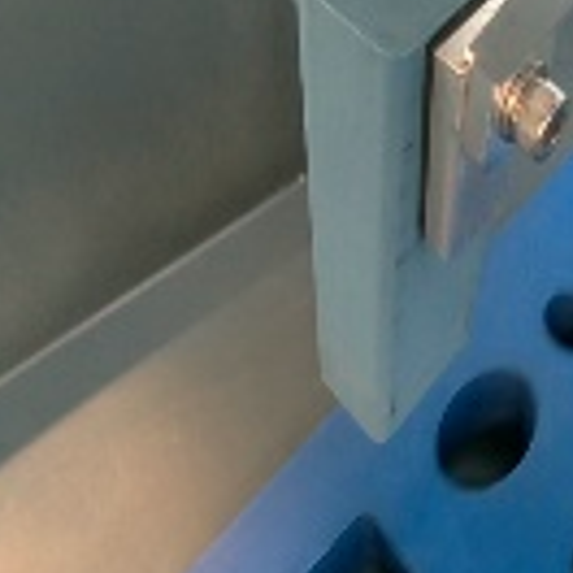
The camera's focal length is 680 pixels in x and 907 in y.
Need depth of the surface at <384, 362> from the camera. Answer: 6.3 in
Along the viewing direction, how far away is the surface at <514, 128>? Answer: 4.2 in
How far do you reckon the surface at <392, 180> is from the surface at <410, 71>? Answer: 0.7 in
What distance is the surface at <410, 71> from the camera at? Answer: 4.4 in
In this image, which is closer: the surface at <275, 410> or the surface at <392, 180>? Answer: The surface at <392, 180>
